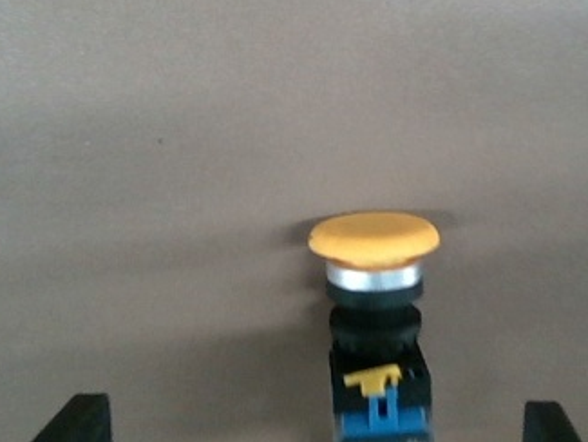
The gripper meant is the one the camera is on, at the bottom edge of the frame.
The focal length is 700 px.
What's the horizontal offset of the button seen at 375,350 from the tool tip in this view?
Answer:
Right: 1.4 centimeters
Approach-axis distance from fingertips to the button seen at 375,350, please.
Answer:
Around 3.5 centimeters
